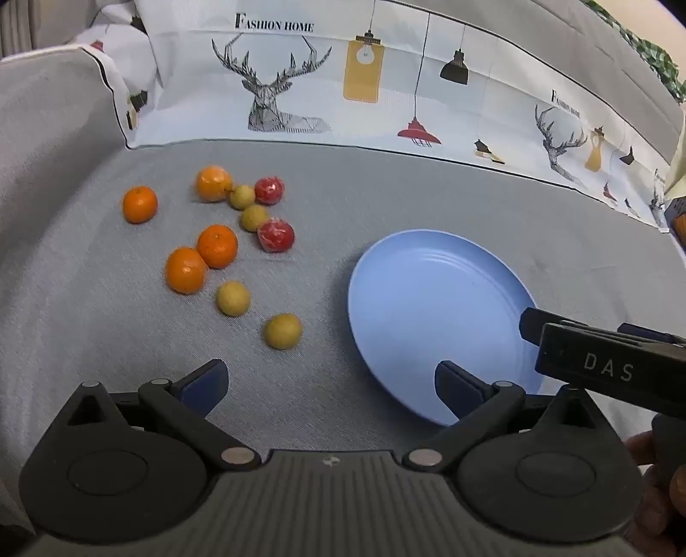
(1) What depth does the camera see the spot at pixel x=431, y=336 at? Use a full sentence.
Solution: The estimated depth of the spot at pixel x=431, y=336 from the camera is 265 mm.
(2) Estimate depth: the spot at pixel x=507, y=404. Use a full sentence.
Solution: From the look of it, the spot at pixel x=507, y=404 is 77 mm from the camera.
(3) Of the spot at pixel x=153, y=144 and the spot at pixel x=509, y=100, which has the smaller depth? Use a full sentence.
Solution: In the depth comparison of the spot at pixel x=153, y=144 and the spot at pixel x=509, y=100, the closer one is the spot at pixel x=153, y=144.
